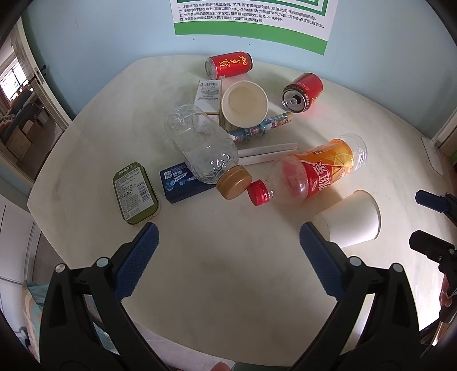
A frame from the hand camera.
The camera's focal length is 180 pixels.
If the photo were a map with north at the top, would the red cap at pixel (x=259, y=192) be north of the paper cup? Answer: no
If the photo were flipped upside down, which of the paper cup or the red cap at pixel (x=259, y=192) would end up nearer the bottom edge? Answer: the paper cup
